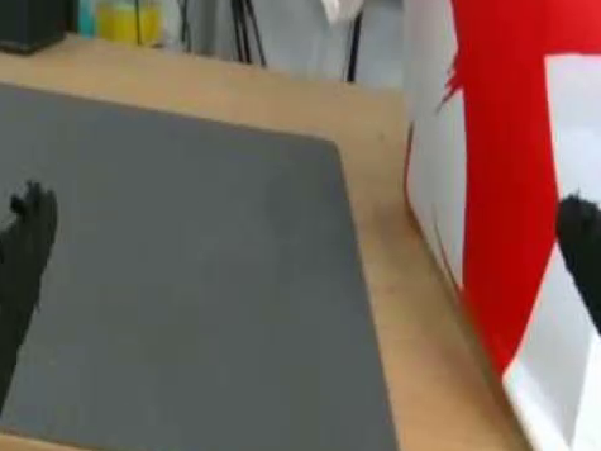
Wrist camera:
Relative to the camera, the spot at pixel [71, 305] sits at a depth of 32.1 cm.
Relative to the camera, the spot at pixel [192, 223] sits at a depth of 42.2 cm.
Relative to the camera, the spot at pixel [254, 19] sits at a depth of 285.5 cm.
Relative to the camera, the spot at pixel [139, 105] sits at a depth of 60.7 cm.
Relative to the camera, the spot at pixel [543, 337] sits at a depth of 26.2 cm.
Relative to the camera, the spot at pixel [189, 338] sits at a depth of 31.7 cm.
